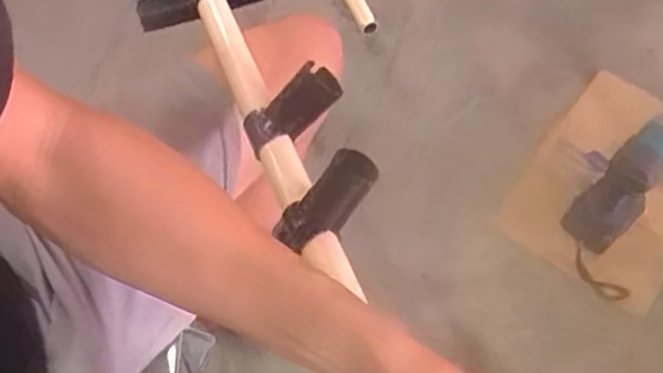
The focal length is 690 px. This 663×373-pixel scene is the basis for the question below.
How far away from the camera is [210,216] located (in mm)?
381

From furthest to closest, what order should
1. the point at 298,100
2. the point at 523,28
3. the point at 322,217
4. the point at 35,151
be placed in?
1. the point at 523,28
2. the point at 298,100
3. the point at 322,217
4. the point at 35,151

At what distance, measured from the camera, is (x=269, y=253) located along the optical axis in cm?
37.6

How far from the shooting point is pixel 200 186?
1.284 feet

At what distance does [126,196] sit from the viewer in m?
0.38

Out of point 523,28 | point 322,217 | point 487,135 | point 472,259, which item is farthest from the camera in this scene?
point 523,28

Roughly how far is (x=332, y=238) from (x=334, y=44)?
0.22 metres

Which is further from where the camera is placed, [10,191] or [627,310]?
[627,310]

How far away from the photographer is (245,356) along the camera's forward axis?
955mm

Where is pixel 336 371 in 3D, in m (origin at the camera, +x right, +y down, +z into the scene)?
(0.002, 0.096, 0.361)

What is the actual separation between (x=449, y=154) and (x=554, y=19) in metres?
0.47

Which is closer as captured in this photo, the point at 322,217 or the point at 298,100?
the point at 322,217

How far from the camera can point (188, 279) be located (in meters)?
0.38

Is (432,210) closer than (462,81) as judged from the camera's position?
Yes

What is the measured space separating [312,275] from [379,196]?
0.72 metres

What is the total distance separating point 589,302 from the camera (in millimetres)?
1045

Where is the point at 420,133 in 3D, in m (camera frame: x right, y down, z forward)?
(0.147, -0.088, 1.155)

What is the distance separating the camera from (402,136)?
1.16 meters

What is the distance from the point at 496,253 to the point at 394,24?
1.479ft

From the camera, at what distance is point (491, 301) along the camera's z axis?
1015mm

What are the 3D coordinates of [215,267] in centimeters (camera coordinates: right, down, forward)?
(-6.3, 4.4, 37.6)

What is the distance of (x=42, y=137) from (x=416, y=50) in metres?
0.94

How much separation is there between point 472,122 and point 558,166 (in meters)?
0.15
